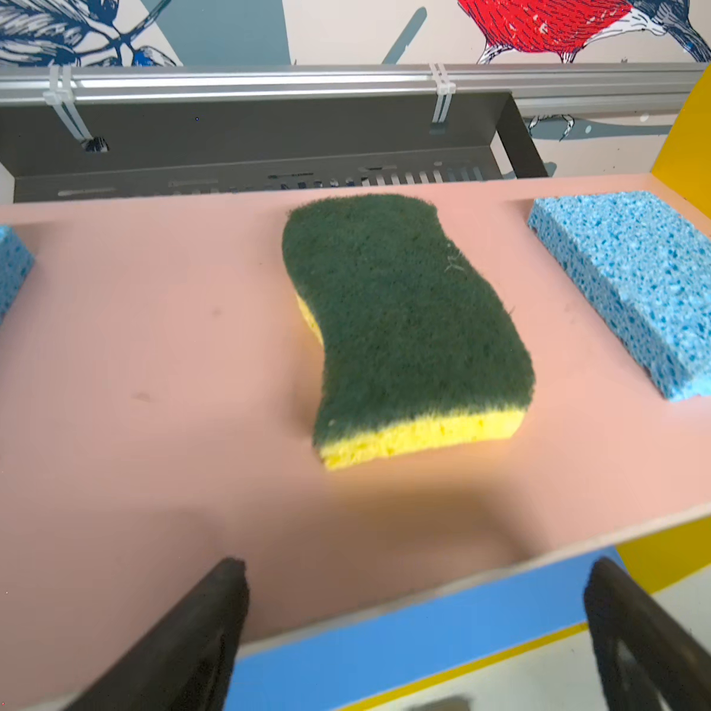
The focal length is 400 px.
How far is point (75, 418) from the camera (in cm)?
12.5
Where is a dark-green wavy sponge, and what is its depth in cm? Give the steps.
Location: (400, 308)
Edges: (317, 337), (503, 306)
Span in the image = √((503 - 317)² + (337 - 306)²) = 189 px
Real span ≈ 6.5 cm
Distance = focal length × real span / span in the image = 400 × 6.5 / 189 = 13.8 cm
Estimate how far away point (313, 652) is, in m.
0.306
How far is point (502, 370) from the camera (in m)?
0.122
